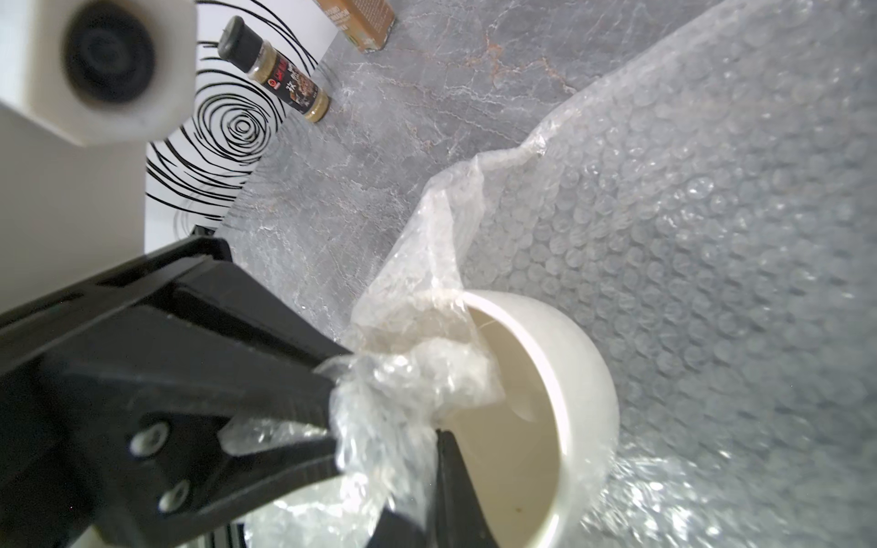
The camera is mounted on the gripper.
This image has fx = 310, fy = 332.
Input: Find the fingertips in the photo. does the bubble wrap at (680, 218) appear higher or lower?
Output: Higher.
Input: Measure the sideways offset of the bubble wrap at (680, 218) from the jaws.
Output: Right by 11.7 centimeters.
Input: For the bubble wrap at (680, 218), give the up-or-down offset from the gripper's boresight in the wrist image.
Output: Up by 4.5 centimeters.
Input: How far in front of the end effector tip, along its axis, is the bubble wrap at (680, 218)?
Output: 7.8 centimeters.
